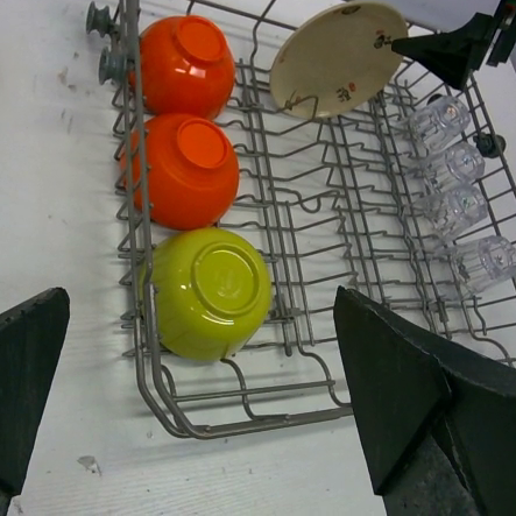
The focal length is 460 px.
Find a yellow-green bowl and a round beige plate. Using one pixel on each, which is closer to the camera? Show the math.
Yellow-green bowl: at (210, 277), depth ≈ 34.6 cm
Round beige plate: at (337, 61), depth ≈ 49.4 cm
Comparison: 34.6 < 49.4
Closer to the camera: yellow-green bowl
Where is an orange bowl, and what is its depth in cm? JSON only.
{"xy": [192, 160], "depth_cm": 37.0}
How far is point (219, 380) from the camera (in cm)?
38.4
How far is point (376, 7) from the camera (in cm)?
43.7
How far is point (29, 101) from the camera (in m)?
0.40
